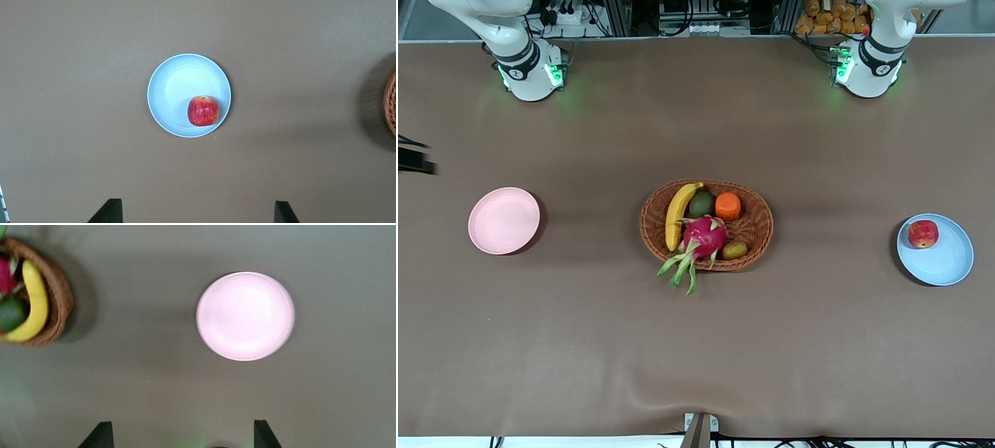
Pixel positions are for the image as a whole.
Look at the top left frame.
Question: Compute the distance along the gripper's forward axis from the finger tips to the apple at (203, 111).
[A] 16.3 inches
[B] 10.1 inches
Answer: A

